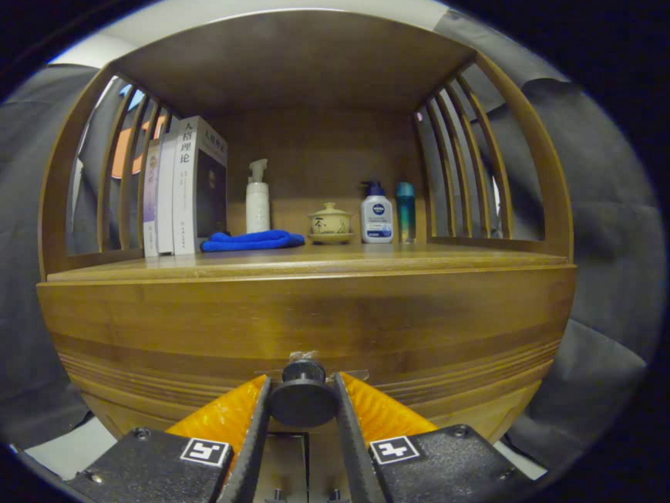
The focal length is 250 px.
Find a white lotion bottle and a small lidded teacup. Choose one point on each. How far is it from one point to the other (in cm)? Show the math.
White lotion bottle: pixel (378, 215), depth: about 43.5 cm
Small lidded teacup: pixel (331, 223), depth: about 40.9 cm
Offset across the image: about 9.7 cm
Depth offset = 43.5 - 40.9 = 2.6 cm
Distance = sqrt(offset across the image^2 + depth offset^2) = sqrt(9.7^2 + 2.6^2) = 10.0 cm
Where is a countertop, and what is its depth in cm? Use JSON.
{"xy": [419, 258], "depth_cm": 14.9}
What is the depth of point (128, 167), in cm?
27.2
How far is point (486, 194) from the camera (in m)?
0.258
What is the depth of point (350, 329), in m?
0.140
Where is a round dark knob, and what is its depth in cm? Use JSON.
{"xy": [304, 395], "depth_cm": 11.0}
